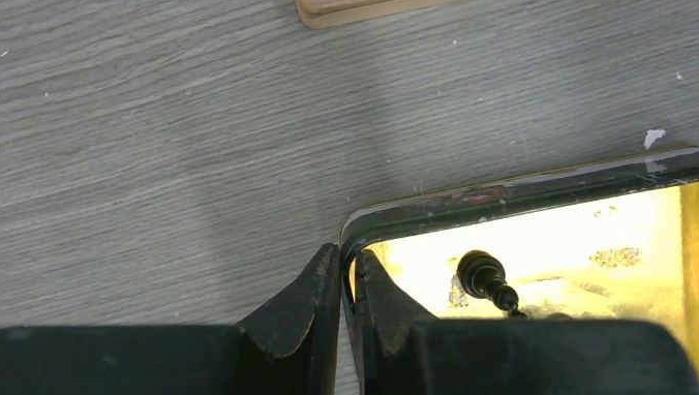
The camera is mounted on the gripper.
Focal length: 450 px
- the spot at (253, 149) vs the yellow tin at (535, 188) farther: the spot at (253, 149)
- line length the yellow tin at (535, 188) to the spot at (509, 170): 0.037 m
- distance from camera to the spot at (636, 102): 0.191 m
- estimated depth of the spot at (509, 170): 0.193 m
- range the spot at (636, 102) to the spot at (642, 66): 0.015 m
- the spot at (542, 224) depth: 0.190 m
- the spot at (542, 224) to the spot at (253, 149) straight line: 0.127 m
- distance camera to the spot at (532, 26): 0.186 m
